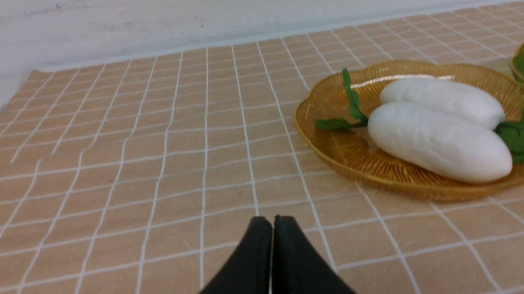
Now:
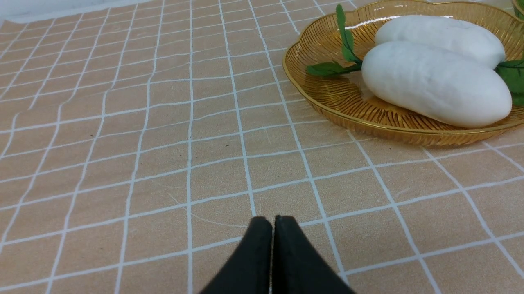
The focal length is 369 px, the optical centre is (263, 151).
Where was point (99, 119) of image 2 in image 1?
[118, 165]
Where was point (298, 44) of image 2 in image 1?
[308, 100]
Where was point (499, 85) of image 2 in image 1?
[499, 145]
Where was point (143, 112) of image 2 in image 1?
[160, 159]
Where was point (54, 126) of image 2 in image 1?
[74, 171]
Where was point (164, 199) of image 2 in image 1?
[179, 245]
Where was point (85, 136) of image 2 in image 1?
[105, 181]
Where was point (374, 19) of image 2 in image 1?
[380, 78]
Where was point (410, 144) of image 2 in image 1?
[416, 197]
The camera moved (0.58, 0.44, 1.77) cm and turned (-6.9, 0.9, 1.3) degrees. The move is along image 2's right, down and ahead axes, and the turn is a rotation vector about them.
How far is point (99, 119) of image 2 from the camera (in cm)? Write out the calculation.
Match in image 1: (118, 165)
Lens distortion: small
Corrected for the turn = (118, 165) rotated by (6.9, -0.9, -1.3) degrees = (111, 124)
Parallax in x = 111 - 99 = 12 px
Pixels from centre = 111 - 263 = -152 px
Depth = (focal length * move right - pixels from centre * move ahead) / parallax = (369 * 0.58 - (-152) * 1.77) / 12 = (214.02 - (-269.04)) / 12 = 483.06 / 12 = 40.3 cm
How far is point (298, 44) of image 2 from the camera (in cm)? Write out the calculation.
Match in image 1: (308, 100)
Lens distortion: small
Corrected for the turn = (308, 100) rotated by (6.9, -0.9, -1.3) degrees = (301, 53)
Parallax in y = 53 - 44 = 9 px, too small to triangulate
Estimated depth ~ 40.2 cm
